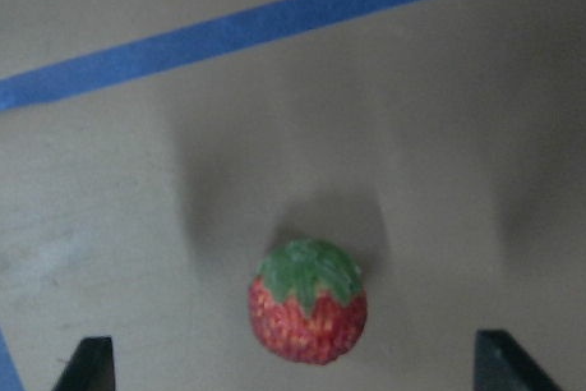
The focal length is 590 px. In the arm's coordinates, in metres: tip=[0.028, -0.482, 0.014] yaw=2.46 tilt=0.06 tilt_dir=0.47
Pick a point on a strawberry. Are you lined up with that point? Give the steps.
Strawberry: pixel (308, 297)
Spot straight below the gripper: (290, 347)
Gap right in the picture: about 0.004 m
Gap up in the picture: about 0.017 m
Picture right, in the arm's axes = (cos(yaw), sin(yaw)) = (cos(2.46), sin(2.46)) = (-0.777, 0.630)
Picture up, in the arm's axes = (-sin(yaw), cos(yaw)) = (-0.630, -0.777)
Move = gap right * picture right + gap up * picture up = 0.004 * (-0.777, 0.630) + 0.017 * (-0.630, -0.777) = (-0.014, -0.011) m
Target = tip + move = (0.028, -0.482) + (-0.014, -0.011) = (0.014, -0.493) m
Length of the move = sqrt((-0.014)^2 + (-0.011)^2) = 0.018 m
Lined up (within 0.02 m)? 0.018 < 0.02, so yes
